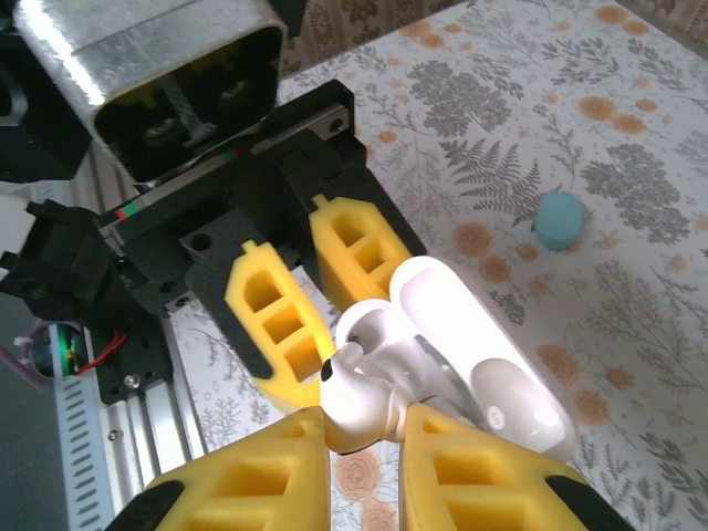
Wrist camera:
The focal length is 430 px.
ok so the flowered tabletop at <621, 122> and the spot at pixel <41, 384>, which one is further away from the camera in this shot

The flowered tabletop at <621, 122>.

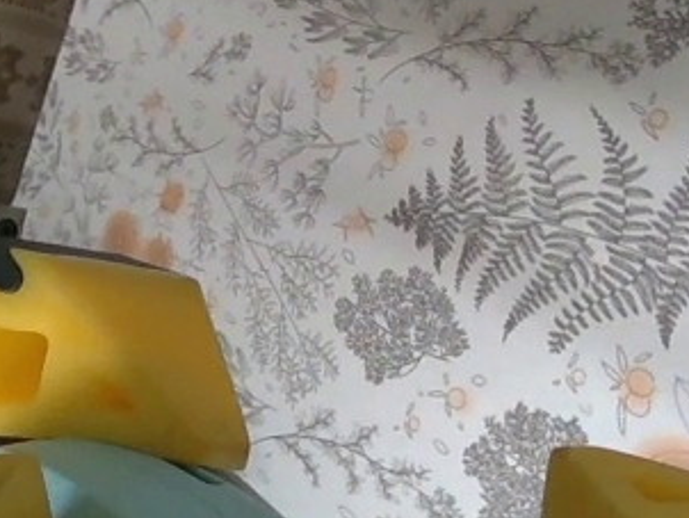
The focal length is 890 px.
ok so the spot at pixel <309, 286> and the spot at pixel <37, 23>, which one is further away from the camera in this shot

The spot at pixel <37, 23>.

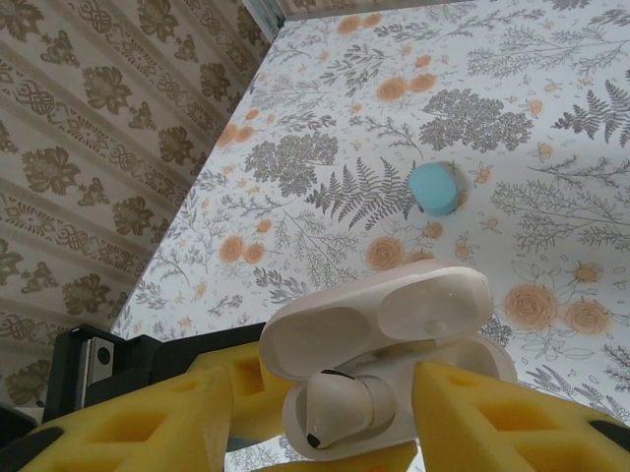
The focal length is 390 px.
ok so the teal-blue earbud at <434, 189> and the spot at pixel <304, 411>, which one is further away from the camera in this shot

The teal-blue earbud at <434, 189>.

